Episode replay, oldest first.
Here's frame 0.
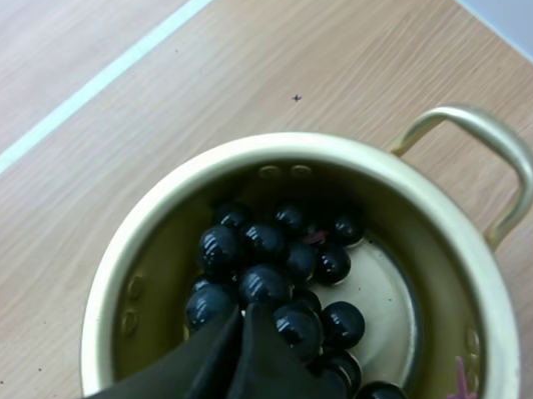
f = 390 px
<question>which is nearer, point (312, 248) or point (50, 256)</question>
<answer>Point (312, 248).</answer>
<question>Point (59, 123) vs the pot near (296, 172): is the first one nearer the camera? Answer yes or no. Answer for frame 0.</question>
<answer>No.</answer>
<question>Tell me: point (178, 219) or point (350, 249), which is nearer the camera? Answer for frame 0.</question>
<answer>Point (178, 219).</answer>
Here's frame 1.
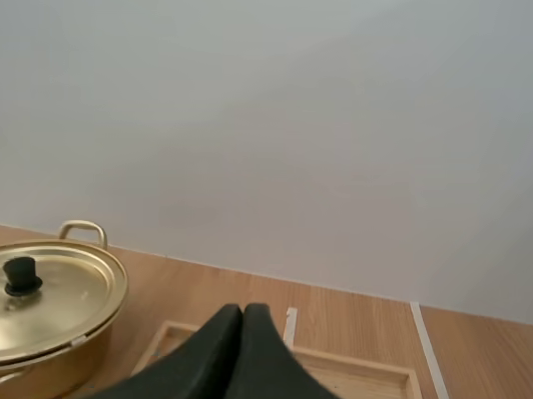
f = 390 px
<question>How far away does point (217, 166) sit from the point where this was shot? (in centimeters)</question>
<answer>49.2 cm.</answer>
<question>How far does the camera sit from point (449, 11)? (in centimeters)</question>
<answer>38.9 cm.</answer>
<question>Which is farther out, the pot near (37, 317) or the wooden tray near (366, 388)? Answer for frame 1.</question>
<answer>The wooden tray.</answer>
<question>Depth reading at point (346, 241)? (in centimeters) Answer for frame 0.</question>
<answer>19.5 cm.</answer>
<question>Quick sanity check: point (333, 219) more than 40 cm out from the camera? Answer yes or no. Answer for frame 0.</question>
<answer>No.</answer>
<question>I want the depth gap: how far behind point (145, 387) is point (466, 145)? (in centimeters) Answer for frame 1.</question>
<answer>36.9 cm.</answer>
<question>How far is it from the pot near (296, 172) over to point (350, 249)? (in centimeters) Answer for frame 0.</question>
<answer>6.5 cm.</answer>
